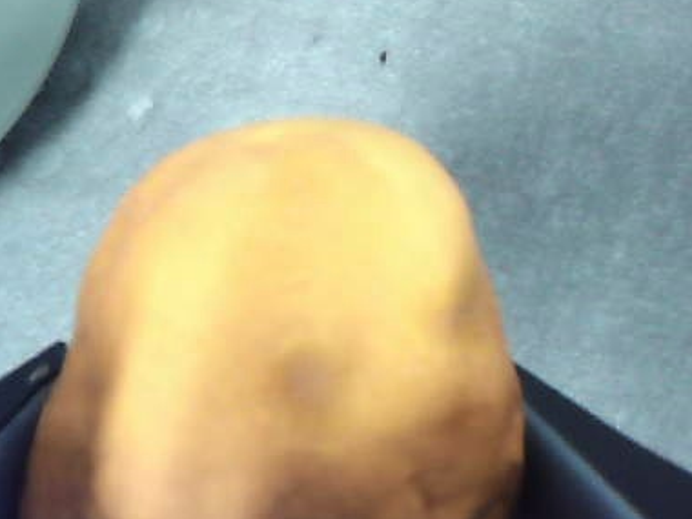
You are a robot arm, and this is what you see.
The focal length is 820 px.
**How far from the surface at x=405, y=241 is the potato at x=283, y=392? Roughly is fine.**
About 2 cm.

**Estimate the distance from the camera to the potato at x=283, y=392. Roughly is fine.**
Looks like 8 cm.

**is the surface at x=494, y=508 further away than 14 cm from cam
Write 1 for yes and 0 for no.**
0

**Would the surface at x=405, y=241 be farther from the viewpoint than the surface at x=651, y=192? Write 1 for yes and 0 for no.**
0

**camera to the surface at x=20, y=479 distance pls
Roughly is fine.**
The camera is 10 cm from the surface at x=20, y=479.

